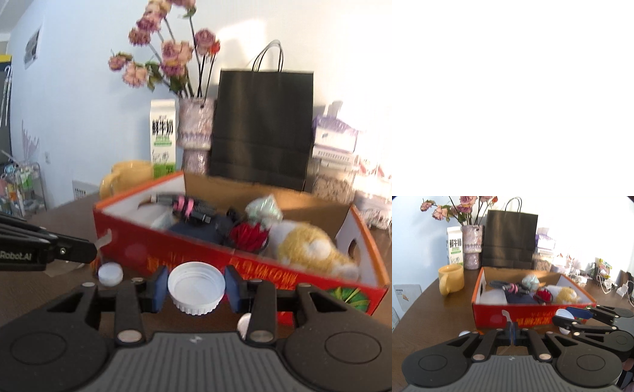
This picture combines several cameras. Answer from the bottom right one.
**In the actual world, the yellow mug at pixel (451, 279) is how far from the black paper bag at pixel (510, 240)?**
34.7 cm

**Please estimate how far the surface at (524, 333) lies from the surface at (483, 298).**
18.7 cm

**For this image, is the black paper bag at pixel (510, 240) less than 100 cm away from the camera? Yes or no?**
yes

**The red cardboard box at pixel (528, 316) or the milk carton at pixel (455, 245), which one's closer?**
the red cardboard box

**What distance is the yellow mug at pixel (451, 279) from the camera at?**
33.0 cm

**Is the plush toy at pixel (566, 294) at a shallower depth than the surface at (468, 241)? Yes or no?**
yes

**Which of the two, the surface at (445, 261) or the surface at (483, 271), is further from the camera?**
the surface at (445, 261)

